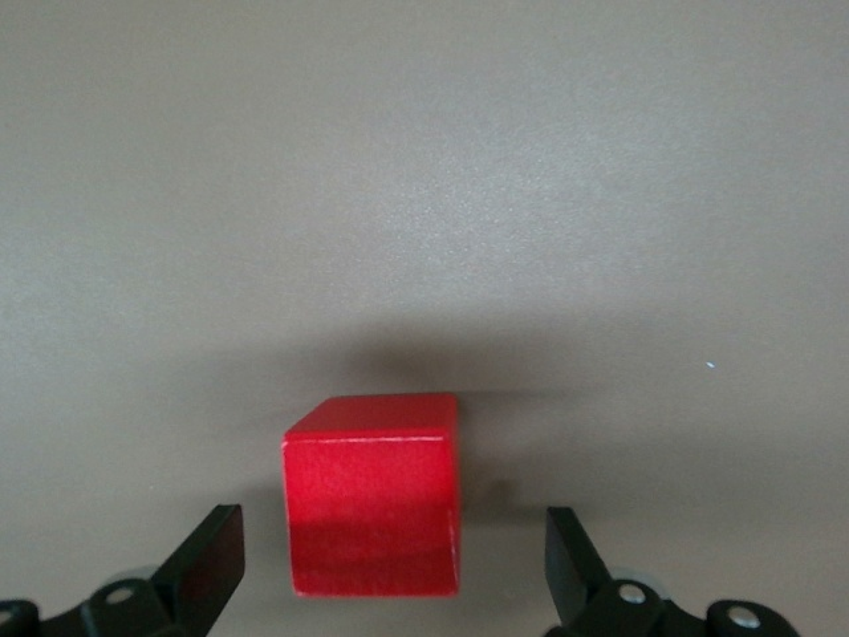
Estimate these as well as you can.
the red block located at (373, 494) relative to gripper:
0.4 centimeters left; 2.1 centimeters up; 2.9 centimeters back
